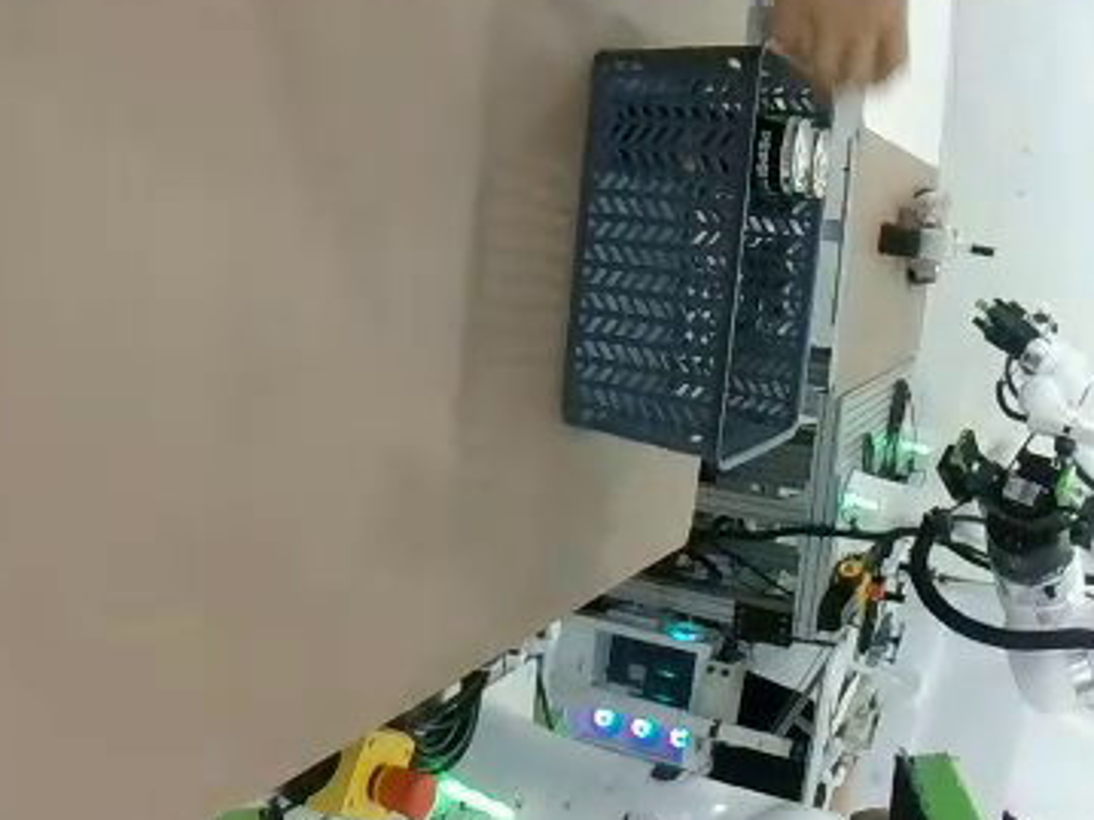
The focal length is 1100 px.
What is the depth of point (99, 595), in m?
0.444
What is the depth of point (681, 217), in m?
0.731
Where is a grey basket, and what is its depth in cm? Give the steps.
Location: (699, 269)
Edges: (679, 448), (716, 50)
Size in pixels = √((716 − 679)² + (448 − 50)²) = 400 px
True size ≈ 27.6 cm
Distance = focal length × true size / size in pixels = 1100 × 27.6 / 400 = 75.9 cm
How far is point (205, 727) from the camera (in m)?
0.521
